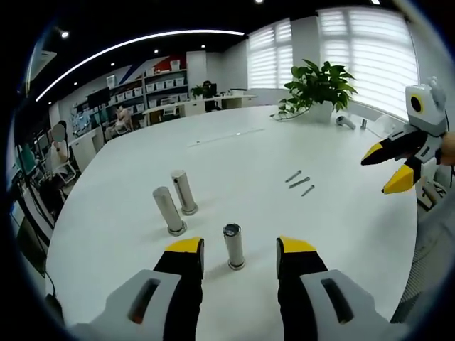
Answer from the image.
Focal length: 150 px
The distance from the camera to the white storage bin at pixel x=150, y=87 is three thousand six hundred ninety-three millimetres.
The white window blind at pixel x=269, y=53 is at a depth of two thousand seven hundred twenty millimetres.
